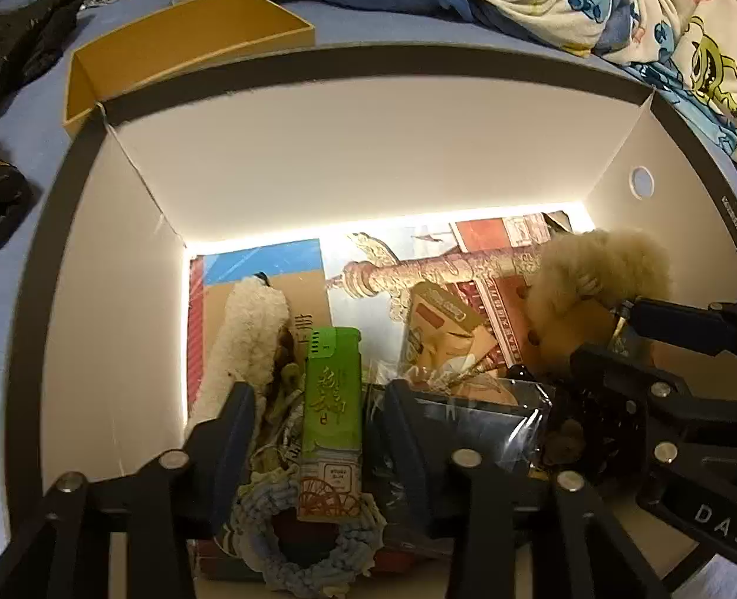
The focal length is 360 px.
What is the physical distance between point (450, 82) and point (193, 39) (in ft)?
1.051

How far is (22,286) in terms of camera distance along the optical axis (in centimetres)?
6.7

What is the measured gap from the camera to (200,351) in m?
0.177

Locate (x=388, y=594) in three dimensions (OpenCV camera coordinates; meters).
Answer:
(0.013, 0.117, 0.110)

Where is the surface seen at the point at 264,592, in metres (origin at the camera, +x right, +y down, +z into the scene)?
(-0.040, 0.130, 0.117)

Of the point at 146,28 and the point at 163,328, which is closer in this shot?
the point at 163,328

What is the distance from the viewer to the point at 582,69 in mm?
134

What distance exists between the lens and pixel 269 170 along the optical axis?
167mm

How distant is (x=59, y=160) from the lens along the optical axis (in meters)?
0.236

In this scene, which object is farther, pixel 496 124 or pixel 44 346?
pixel 496 124

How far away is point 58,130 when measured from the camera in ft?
0.837

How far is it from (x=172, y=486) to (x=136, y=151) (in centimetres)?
14.7

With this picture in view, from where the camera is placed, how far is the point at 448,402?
133 mm

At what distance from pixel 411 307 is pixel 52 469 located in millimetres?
169

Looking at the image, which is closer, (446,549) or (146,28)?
(446,549)

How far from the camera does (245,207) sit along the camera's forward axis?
187 mm

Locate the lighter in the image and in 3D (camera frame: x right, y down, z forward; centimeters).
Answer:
(333, 420), at (-1.3, 4.6, 13.2)

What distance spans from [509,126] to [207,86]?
0.486ft
